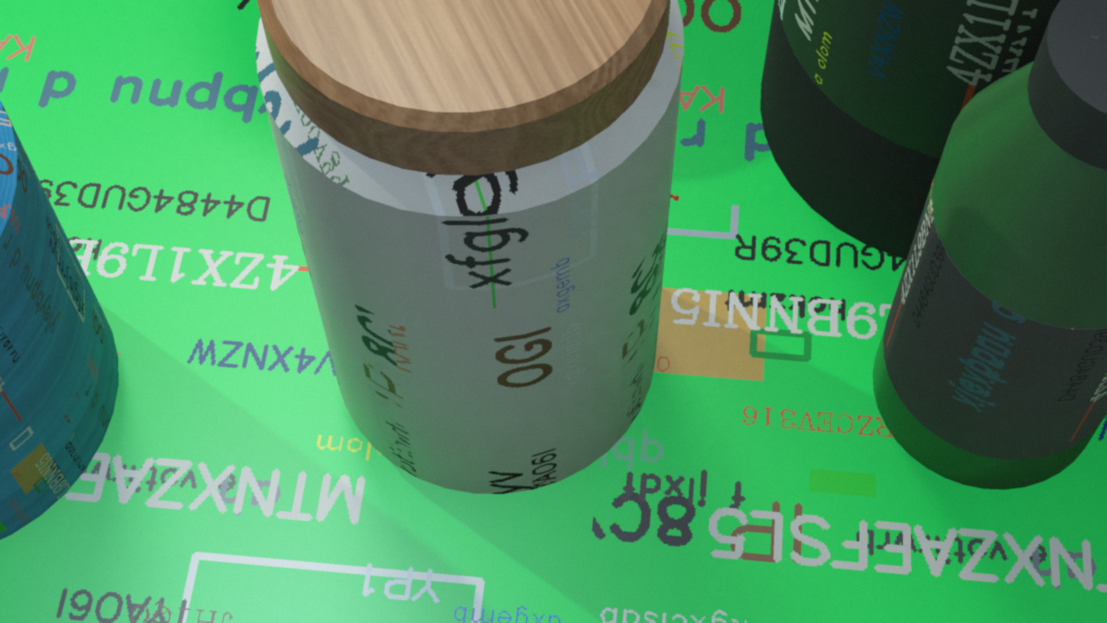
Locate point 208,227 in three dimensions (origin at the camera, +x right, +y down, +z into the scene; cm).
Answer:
(-7.9, -1.9, 38.9)

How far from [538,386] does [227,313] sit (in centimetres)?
9.8

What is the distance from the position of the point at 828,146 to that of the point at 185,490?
0.16m

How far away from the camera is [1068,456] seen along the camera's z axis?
0.35 meters

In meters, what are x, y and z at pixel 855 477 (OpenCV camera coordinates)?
(0.064, 0.035, 0.357)

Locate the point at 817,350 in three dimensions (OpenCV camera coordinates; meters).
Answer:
(0.058, 0.009, 0.372)

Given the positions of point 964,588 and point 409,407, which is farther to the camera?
point 964,588

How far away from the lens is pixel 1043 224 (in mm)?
281

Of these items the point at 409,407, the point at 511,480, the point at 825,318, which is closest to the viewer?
the point at 409,407

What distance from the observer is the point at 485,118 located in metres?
0.24

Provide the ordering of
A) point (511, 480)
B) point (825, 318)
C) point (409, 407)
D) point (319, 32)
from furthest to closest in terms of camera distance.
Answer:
1. point (825, 318)
2. point (511, 480)
3. point (409, 407)
4. point (319, 32)

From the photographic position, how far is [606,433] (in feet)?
1.13

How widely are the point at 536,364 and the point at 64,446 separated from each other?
0.10 meters

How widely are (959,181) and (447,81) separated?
9.8 centimetres

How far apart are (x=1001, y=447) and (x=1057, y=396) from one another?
0.079 feet

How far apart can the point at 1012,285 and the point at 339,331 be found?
121mm

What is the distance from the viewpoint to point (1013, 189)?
0.925 ft

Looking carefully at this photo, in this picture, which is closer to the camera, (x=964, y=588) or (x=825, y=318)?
(x=964, y=588)

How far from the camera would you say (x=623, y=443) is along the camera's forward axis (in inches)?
14.21

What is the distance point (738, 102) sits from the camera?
1.328ft

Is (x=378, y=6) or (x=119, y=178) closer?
(x=378, y=6)

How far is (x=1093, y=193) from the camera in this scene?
0.27m

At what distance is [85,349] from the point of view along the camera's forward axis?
338mm
